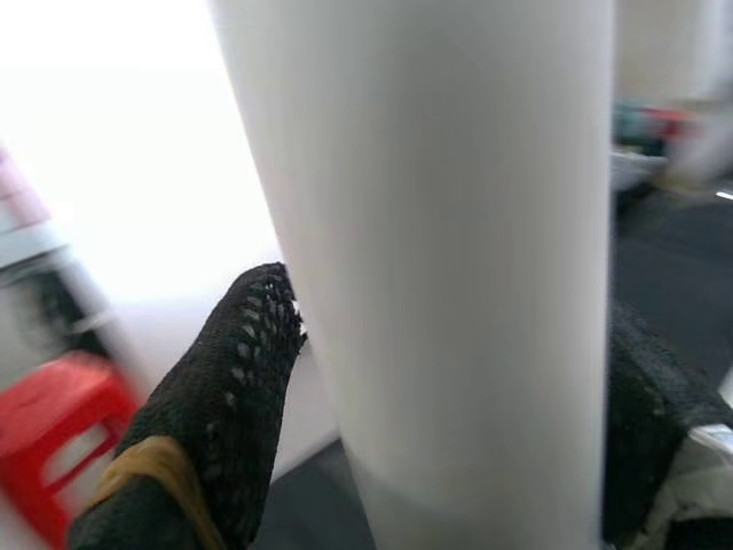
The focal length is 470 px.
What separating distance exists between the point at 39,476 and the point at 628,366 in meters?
1.051

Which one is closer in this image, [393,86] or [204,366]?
[393,86]

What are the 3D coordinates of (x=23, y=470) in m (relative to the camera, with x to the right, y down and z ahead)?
(-0.592, 0.353, 0.803)

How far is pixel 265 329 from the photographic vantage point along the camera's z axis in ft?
0.230

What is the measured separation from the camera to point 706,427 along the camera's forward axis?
55 mm

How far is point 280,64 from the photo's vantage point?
44 mm

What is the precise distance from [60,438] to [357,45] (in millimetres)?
1032

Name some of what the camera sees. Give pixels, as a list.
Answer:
- leg (447, 264)

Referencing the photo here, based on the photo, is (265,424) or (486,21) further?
(265,424)

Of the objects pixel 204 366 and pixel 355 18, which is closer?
pixel 355 18

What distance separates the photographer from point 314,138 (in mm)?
45

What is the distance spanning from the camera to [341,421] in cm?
6.0

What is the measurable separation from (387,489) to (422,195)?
4.0 cm

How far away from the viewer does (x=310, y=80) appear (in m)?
0.043

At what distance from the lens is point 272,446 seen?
64 millimetres

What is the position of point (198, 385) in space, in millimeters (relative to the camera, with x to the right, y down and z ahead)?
(-22, 15, 60)

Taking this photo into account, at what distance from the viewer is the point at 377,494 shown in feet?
0.205
